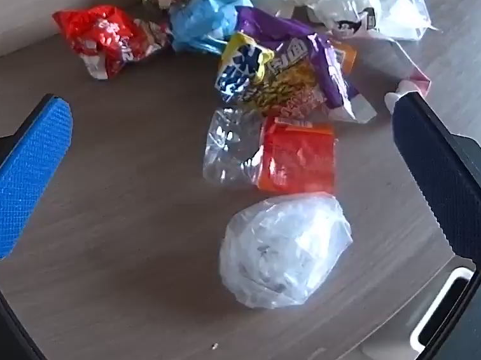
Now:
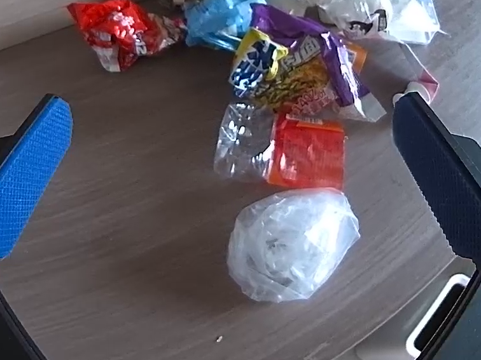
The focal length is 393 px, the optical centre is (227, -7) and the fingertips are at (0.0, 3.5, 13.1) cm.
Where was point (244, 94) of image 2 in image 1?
[231, 99]
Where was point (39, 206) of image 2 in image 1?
[35, 214]
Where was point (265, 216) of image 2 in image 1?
[255, 223]
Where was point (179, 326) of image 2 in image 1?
[175, 335]
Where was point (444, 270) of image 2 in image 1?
[444, 268]
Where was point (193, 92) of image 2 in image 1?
[181, 98]
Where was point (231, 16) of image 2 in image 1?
[217, 20]
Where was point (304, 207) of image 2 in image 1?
[294, 213]
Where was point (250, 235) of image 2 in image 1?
[241, 243]
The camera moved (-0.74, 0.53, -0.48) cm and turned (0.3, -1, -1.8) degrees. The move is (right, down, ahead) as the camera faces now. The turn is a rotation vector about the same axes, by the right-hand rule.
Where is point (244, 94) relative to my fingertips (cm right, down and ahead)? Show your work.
In image 1: (231, 99)
Lens distortion: small
Corrected for the turn = (231, 99) rotated by (-0.3, 1, 1.8) degrees = (235, 101)
Parallax in x = 235 − 244 = -9 px, too small to triangulate
Depth ≈ 31.3 cm
Right of the camera ≈ 1.4 cm
Down from the camera ≈ 8.3 cm
From the fingertips = (right, down, depth) − fingertips = (1.4, 8.3, 31.3) − (0.0, 3.5, 13.1) = (1.4, 4.8, 18.2) cm
Between the fingers? no
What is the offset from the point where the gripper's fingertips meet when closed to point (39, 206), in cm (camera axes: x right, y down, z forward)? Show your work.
In image 1: (35, 214)
Lens distortion: too large to triangulate
Depth ≈ 26.9 cm
Right of the camera ≈ -15.9 cm
Down from the camera ≈ 18.1 cm
From the fingertips = (right, down, depth) − fingertips = (-15.9, 18.1, 26.9) − (0.0, 3.5, 13.1) = (-15.9, 14.6, 13.8) cm
Between the fingers? no
